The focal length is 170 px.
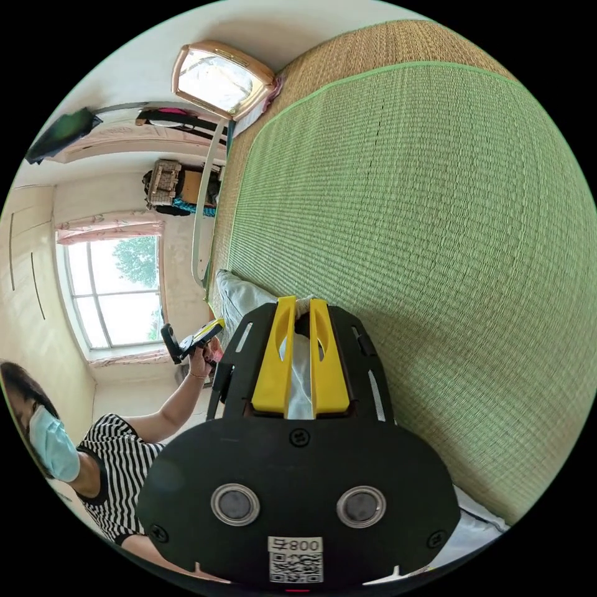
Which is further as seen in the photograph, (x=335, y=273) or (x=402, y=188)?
(x=335, y=273)

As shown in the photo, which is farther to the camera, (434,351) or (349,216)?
(349,216)

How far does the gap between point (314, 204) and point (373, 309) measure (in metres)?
0.149

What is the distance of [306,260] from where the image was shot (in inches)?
8.97

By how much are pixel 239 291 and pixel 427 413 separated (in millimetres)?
342

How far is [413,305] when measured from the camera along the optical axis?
0.414 ft

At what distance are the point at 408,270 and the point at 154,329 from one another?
3.343 m

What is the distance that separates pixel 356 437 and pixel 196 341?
0.471 metres

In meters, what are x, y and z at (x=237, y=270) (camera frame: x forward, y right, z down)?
(0.439, -0.159, -0.086)

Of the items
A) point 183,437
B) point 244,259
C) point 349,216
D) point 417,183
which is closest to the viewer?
point 183,437

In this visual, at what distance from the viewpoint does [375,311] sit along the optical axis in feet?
0.509

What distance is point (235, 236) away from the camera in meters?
0.440

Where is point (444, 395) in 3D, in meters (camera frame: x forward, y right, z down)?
(0.102, 0.121, 0.075)

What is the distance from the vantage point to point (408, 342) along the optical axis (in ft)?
0.427

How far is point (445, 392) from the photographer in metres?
0.102

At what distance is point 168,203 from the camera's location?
1301 millimetres

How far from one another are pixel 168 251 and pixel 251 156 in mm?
2347

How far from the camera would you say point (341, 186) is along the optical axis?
0.169 meters

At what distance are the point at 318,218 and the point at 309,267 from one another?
0.064 metres

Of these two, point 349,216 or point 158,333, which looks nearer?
point 349,216

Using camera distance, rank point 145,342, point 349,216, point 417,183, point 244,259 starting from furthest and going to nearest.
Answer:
1. point 145,342
2. point 244,259
3. point 349,216
4. point 417,183

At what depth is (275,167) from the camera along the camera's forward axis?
0.270 meters

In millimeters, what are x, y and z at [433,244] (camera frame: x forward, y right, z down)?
(107, 104, -46)
